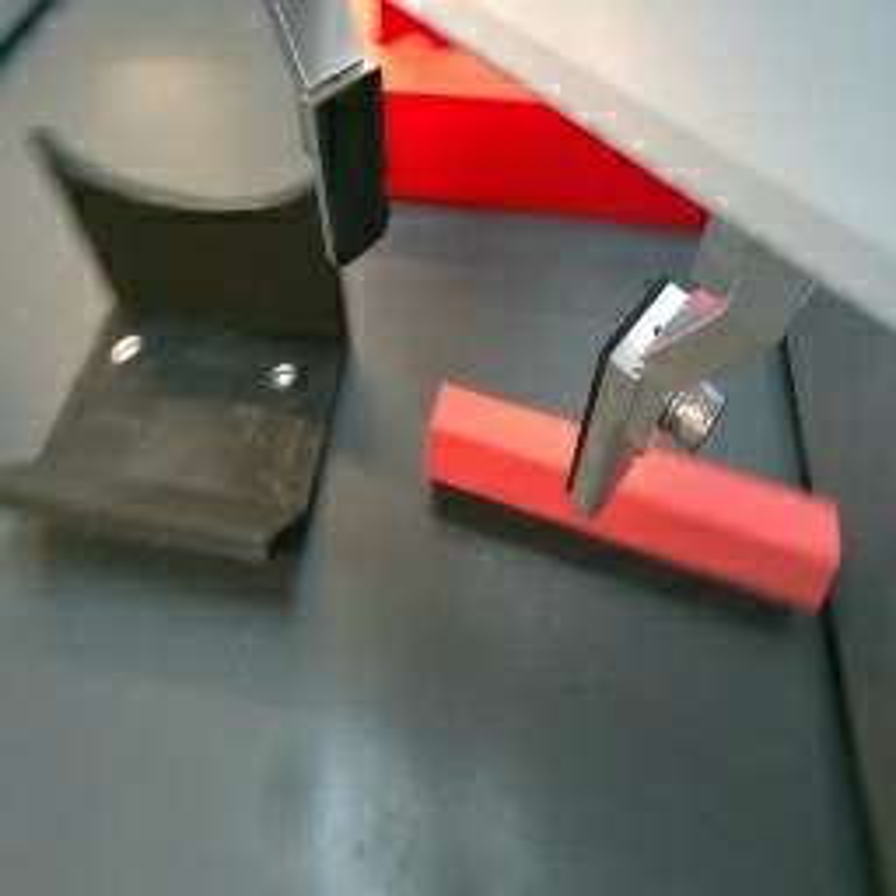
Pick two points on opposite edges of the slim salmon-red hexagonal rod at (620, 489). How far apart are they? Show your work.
Physical size ≈ 14.8 cm
Edges: (431, 426), (836, 561)
Size in the image = √((836 − 431)² + (561 − 426)²) = 427 px
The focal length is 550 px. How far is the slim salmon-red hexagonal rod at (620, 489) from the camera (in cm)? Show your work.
Distance = focal length × physical size / size in the image = 550 × 14.8 / 427 = 19.1 cm
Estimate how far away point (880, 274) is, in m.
0.058
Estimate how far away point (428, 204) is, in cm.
30.9
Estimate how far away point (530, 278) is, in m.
0.285
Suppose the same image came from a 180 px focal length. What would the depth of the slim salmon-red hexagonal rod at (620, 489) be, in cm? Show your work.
Distance = focal length × physical size / size in the image = 180 × 14.8 / 427 = 6.2 cm
